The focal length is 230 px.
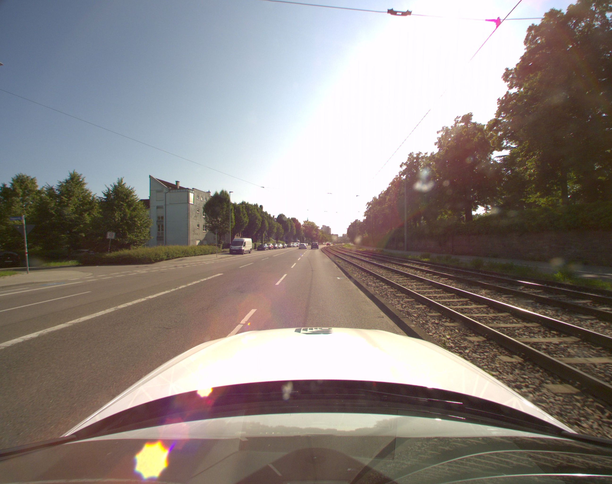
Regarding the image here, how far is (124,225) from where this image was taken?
23866 mm

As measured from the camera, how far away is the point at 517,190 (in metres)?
19.8

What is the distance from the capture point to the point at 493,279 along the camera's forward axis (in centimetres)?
949

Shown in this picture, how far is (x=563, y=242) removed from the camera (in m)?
12.6

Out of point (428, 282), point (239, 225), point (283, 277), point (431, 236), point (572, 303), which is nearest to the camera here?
point (572, 303)

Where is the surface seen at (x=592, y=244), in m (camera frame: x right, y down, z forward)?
(13.94, 0.17, 11.30)

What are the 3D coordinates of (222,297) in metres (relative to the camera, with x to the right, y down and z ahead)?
(-2.53, 1.61, 6.60)

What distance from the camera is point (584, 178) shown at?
15.0m

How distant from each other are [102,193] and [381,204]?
56.2m

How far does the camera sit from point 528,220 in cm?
1425

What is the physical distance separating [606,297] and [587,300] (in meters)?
0.34

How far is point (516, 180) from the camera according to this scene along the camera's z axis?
20.7 meters

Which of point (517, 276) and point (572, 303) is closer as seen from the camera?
point (572, 303)

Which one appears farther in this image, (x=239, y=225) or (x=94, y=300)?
(x=239, y=225)

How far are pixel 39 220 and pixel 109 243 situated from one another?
32.6 ft

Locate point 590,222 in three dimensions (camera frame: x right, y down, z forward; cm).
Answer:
(1336, -83, 1092)

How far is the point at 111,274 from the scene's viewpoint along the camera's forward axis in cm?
1368

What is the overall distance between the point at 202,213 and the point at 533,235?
44981 mm

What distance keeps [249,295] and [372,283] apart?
4.72 meters

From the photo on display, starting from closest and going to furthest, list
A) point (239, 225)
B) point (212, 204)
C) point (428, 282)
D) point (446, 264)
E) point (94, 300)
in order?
point (94, 300)
point (428, 282)
point (446, 264)
point (212, 204)
point (239, 225)

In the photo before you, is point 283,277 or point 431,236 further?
point 431,236

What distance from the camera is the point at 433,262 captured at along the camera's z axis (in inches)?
615

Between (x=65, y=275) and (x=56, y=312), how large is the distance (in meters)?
11.4
